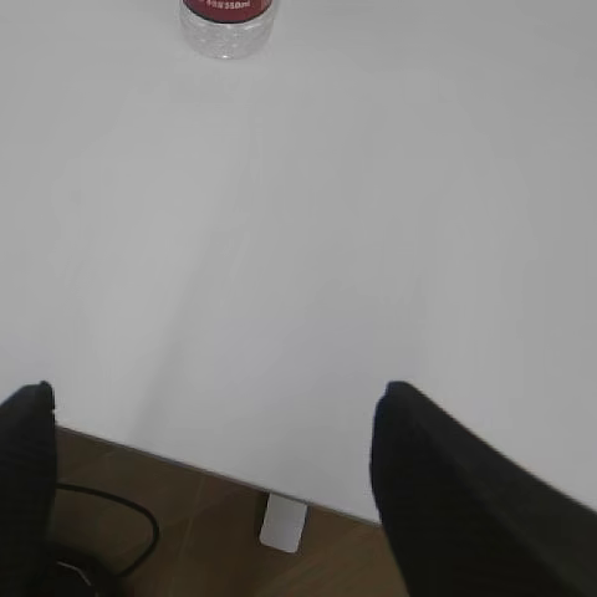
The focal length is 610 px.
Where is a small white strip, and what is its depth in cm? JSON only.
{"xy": [285, 521], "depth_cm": 102.6}
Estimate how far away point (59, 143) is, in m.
0.387
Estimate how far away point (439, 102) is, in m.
0.405
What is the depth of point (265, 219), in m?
0.368
